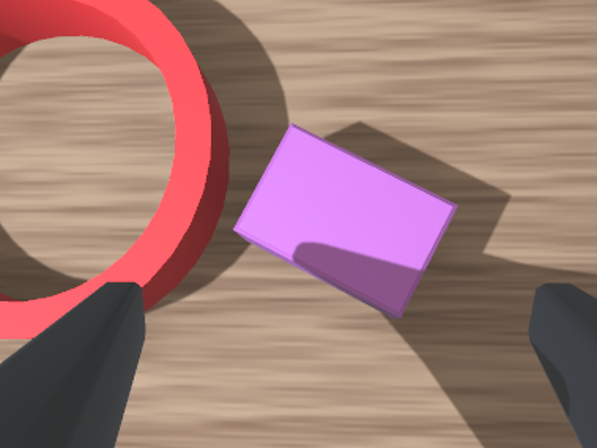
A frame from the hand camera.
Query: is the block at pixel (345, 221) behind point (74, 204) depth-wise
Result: no
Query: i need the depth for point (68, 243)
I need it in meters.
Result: Around 0.184 m.
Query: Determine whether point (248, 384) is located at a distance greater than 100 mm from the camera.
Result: yes
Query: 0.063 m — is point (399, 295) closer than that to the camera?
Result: no
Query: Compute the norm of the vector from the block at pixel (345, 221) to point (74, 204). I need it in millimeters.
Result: I get 78 mm.
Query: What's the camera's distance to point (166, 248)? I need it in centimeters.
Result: It's roughly 15.7 cm from the lens.
